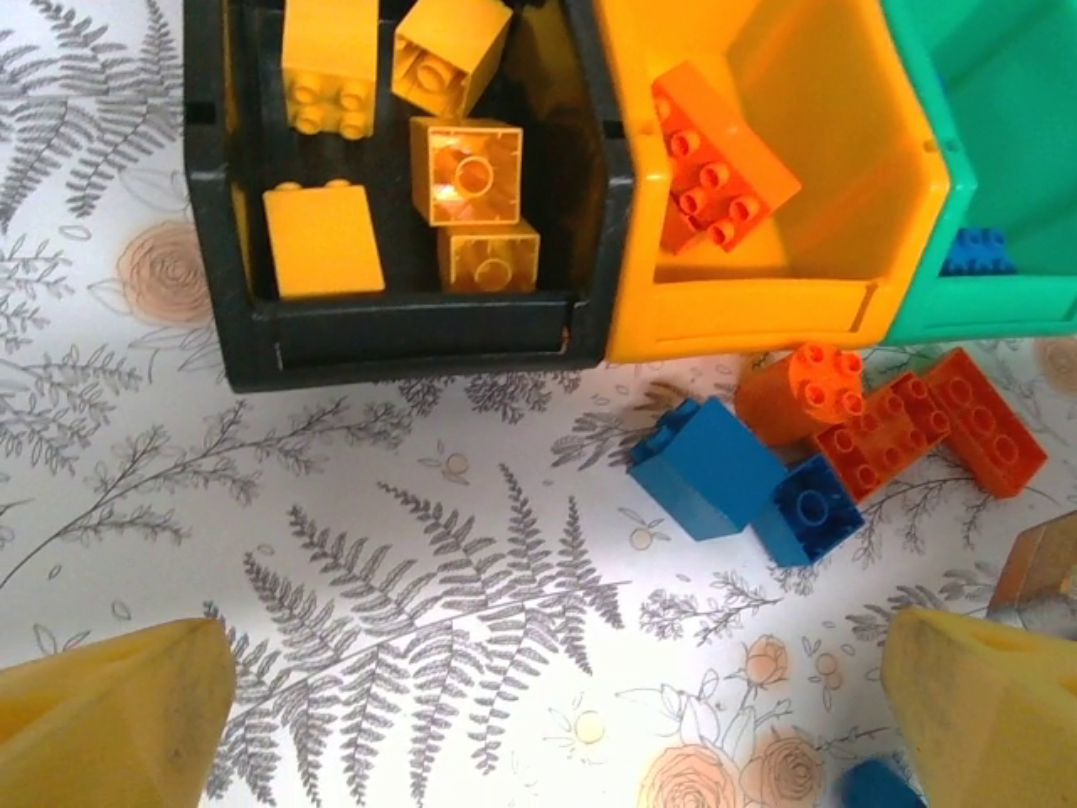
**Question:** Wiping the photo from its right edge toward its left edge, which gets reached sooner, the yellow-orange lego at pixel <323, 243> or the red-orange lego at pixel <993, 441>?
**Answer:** the red-orange lego

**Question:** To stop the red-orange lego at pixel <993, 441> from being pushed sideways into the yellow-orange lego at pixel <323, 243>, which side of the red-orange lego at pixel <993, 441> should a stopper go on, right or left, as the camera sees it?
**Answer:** left

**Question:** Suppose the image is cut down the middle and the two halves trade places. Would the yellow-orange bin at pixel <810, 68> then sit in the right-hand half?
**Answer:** no

